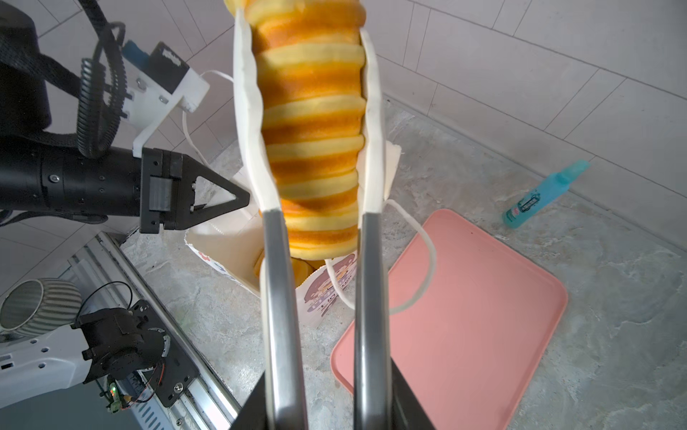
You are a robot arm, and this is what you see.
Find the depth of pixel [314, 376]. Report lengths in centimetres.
About 43.0 cm.

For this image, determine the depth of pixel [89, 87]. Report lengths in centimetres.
About 14.0 cm.

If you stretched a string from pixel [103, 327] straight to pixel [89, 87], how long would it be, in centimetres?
About 35.4 cm.

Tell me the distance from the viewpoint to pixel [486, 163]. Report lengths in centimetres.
About 55.2 cm.

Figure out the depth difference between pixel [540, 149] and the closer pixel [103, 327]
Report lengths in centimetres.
About 16.2 cm.

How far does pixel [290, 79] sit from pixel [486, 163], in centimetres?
About 60.4 cm.

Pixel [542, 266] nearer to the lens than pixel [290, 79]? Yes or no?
No.

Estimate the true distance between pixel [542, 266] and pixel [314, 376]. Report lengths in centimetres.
About 46.9 cm.

